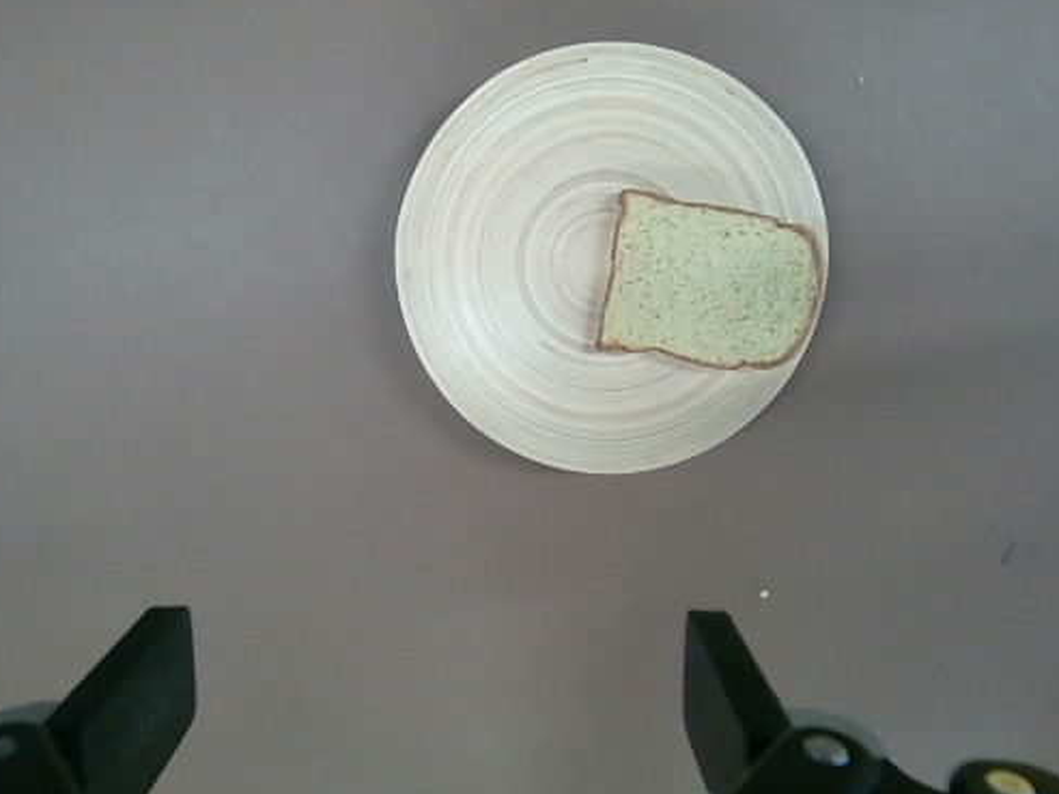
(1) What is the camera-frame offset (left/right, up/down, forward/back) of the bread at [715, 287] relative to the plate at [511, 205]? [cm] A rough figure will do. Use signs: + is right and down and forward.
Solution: (14, 6, -3)
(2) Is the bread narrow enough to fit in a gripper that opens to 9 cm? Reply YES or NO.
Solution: NO
